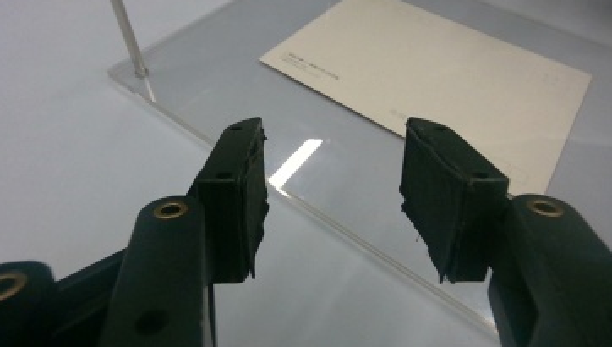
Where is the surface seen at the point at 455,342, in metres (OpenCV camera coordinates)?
(0.059, 0.066, 0.144)

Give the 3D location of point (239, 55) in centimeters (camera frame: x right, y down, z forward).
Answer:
(-4.5, -8.0, 24.8)

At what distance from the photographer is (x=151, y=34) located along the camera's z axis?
0.849ft

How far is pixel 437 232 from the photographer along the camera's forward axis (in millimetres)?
90

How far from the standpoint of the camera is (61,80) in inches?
8.92

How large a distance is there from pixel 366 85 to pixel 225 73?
0.090 m

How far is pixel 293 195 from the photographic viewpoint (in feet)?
0.595

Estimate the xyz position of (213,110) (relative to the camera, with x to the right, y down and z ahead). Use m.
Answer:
(-0.054, -0.037, 0.215)

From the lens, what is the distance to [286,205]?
7.02 inches

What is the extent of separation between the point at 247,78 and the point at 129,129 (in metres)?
0.076

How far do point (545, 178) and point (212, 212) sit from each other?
186mm

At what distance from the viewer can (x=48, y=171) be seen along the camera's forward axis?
0.186m

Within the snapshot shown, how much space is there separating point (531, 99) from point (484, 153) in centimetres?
6.6

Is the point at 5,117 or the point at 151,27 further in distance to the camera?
the point at 151,27

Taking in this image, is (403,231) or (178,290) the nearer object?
(178,290)

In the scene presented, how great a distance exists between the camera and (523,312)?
0.222 feet

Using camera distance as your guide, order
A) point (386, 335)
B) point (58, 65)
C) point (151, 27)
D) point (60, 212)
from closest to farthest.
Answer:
point (386, 335)
point (60, 212)
point (58, 65)
point (151, 27)

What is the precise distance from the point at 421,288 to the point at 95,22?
0.279 m

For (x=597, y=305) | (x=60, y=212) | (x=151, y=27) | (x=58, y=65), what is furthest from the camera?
(x=151, y=27)

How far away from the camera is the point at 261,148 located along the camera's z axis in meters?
0.102

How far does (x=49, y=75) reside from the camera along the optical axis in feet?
0.752

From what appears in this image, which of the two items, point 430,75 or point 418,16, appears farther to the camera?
point 418,16

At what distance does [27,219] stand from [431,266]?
7.26 inches
